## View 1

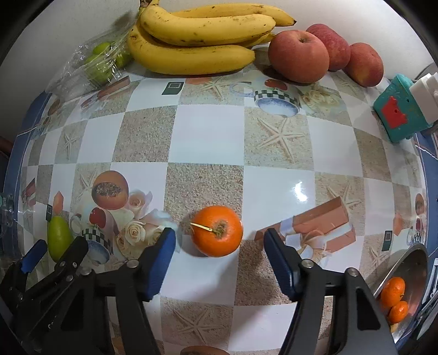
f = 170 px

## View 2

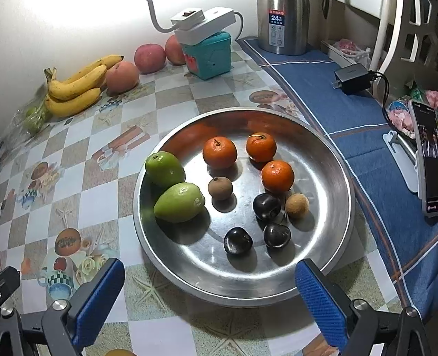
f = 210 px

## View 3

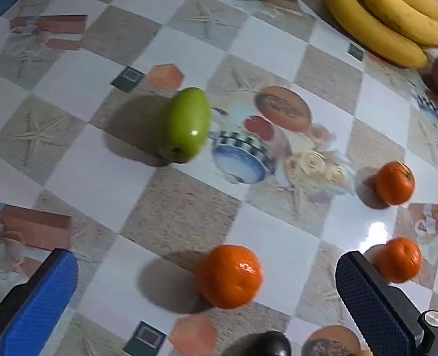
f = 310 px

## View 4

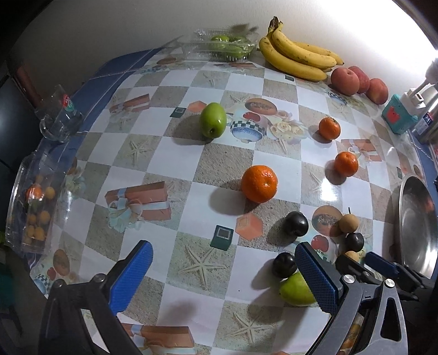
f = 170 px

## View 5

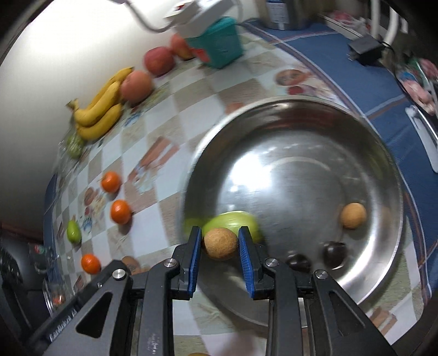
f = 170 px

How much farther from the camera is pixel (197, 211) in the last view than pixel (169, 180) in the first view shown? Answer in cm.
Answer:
2.7 cm
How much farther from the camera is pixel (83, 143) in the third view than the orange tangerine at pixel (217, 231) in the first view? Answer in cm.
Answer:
11.6 cm
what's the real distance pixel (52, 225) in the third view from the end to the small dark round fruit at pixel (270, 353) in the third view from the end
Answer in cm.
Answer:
about 16.7 cm
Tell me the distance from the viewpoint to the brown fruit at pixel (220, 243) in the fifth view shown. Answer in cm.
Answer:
about 10.6 cm
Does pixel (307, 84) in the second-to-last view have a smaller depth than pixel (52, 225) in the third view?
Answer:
no
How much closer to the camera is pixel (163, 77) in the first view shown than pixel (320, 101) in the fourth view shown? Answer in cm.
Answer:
10.0 cm
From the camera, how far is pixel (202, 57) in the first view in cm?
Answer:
about 13.9 cm
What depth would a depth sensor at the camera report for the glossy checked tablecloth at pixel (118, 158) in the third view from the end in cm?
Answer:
about 22.0 cm
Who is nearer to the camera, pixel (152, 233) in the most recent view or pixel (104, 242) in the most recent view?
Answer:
pixel (152, 233) in the most recent view
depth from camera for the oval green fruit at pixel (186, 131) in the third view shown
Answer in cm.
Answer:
about 20.3 cm
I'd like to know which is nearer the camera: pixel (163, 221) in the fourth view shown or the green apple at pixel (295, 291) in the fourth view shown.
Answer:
the green apple at pixel (295, 291) in the fourth view shown
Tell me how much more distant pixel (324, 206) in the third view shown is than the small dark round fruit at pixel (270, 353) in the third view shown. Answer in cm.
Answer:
about 6.5 cm
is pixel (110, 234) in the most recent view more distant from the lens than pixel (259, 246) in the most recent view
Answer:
yes
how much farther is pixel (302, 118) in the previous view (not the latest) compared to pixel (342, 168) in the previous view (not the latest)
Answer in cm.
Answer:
about 6.3 cm
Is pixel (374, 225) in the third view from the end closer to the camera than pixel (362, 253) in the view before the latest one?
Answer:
no
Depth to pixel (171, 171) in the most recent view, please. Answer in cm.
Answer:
about 21.9 cm
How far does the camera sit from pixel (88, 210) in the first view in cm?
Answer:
about 14.3 cm
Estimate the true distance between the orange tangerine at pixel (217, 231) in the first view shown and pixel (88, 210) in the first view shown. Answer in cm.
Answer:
about 14.7 cm
